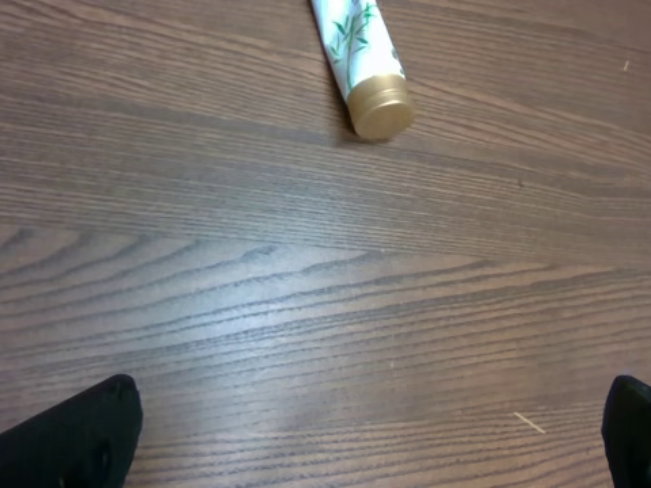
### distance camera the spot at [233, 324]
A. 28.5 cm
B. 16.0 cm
A

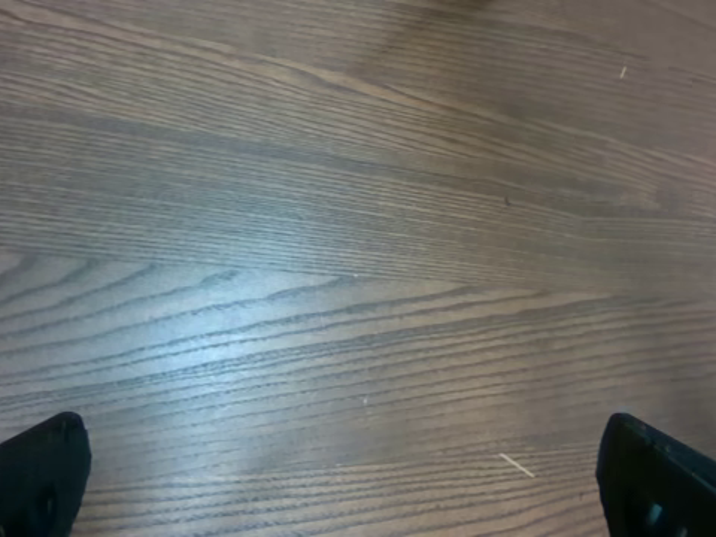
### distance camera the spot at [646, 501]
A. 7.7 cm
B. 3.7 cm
A

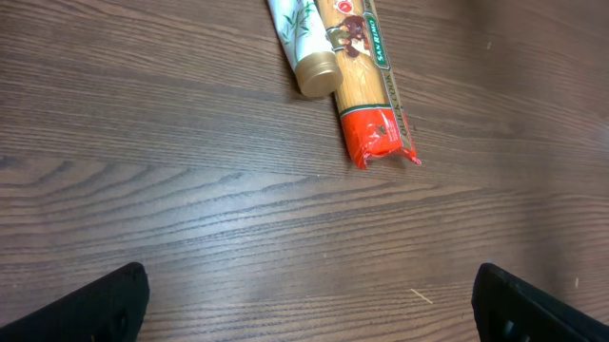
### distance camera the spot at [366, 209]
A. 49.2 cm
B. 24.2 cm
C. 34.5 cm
C

